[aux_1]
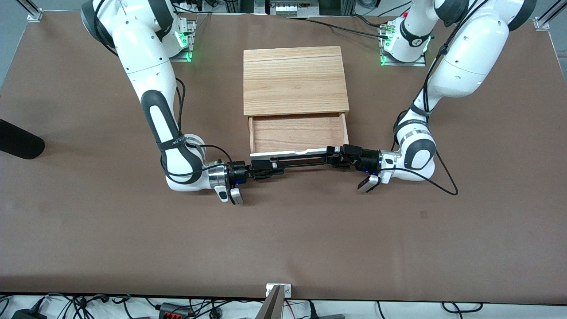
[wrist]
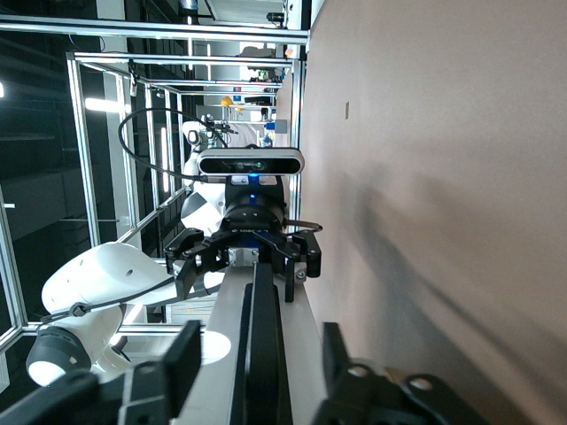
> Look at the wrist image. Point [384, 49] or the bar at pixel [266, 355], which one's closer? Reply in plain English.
That would be the bar at pixel [266, 355].
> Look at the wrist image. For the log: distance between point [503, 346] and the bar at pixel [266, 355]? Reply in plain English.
Around 153 millimetres, point to point.
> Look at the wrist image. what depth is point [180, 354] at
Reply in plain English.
127 millimetres from the camera.
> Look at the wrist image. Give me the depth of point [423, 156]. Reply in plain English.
That's 320 millimetres.
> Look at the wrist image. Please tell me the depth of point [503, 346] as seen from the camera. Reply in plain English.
Around 211 millimetres.
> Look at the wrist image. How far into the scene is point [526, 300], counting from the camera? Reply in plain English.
The depth is 192 millimetres.
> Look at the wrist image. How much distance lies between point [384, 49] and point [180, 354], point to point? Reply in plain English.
Estimated: 424 millimetres.
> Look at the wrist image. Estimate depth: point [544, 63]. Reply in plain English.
It's about 182 millimetres away.
